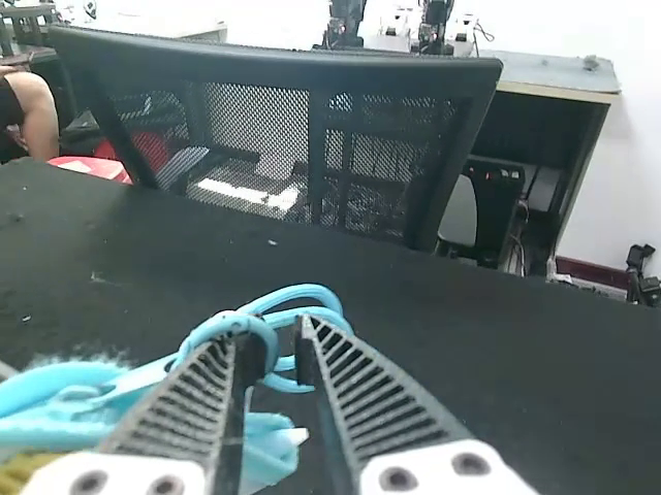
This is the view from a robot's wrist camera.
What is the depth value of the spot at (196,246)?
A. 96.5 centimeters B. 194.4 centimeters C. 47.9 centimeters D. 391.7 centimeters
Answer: C
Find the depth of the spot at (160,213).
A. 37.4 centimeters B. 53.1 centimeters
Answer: B
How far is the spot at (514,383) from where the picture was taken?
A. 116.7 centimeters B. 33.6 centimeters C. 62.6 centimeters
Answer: B
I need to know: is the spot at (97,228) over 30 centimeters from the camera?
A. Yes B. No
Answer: A
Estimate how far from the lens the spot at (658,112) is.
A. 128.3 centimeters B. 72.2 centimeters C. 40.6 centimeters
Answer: A
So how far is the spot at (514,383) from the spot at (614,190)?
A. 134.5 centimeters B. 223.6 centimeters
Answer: A
